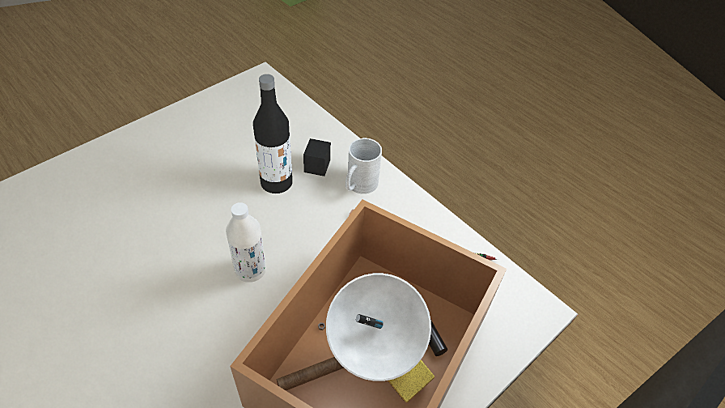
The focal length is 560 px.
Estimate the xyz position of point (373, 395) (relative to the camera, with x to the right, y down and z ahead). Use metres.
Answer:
(0.020, 0.345, 1.005)

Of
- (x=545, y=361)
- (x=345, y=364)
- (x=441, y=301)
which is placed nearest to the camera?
(x=345, y=364)

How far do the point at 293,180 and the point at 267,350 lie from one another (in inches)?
19.68

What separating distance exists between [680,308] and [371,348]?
5.447 feet

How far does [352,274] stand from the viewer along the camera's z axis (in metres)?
1.168

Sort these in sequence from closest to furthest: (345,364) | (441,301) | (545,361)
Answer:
(345,364)
(441,301)
(545,361)

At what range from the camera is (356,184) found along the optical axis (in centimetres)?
129.7

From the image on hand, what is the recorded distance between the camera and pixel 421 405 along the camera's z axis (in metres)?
0.998

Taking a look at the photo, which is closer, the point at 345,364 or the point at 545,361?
the point at 345,364

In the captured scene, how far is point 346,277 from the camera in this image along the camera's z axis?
3.816 ft

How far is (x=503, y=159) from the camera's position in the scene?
2.598 metres

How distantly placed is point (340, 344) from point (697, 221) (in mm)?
2079

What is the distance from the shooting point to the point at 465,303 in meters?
1.113

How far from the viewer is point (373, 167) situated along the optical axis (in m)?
1.255

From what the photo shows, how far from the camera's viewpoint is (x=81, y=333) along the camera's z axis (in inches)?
41.59

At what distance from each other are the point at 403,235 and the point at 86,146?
2.745 ft

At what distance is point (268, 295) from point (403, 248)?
0.952ft

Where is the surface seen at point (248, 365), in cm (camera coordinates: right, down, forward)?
(-18.1, 25.5, 88.3)

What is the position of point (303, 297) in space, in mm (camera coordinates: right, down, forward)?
(-103, 165, 983)

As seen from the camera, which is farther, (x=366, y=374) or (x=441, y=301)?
(x=441, y=301)

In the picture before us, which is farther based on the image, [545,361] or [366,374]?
[545,361]

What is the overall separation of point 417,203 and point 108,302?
69.1 centimetres

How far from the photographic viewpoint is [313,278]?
985mm
